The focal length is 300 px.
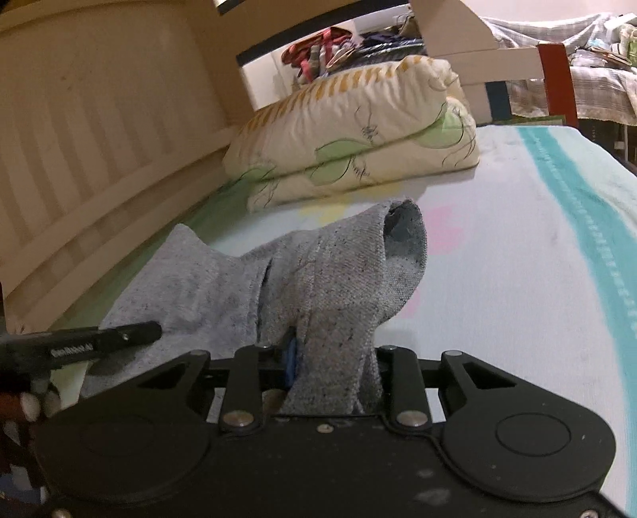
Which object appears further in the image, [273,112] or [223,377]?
[273,112]

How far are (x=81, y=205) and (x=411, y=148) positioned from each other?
96.8 centimetres

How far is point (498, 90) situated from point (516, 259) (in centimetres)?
89.3

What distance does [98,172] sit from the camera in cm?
76.3

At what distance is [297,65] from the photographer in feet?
4.999

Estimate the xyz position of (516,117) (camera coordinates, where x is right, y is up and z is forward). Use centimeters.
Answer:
(71.5, 55.4, 83.7)

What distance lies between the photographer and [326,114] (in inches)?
25.57

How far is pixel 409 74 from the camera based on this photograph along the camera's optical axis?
0.524 meters

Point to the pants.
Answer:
(207, 287)

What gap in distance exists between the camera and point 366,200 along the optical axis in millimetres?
636

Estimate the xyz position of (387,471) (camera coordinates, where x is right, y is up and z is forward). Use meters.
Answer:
(0.011, -0.037, 0.043)

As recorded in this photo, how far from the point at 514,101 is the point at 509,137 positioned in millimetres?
438

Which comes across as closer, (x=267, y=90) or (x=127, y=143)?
(x=127, y=143)

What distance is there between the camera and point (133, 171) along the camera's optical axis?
34.91 inches

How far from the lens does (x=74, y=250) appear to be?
2.220 ft

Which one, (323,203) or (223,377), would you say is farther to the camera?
(323,203)

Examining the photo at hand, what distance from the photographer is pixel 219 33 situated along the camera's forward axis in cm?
100.9

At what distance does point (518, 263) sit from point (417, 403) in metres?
0.335
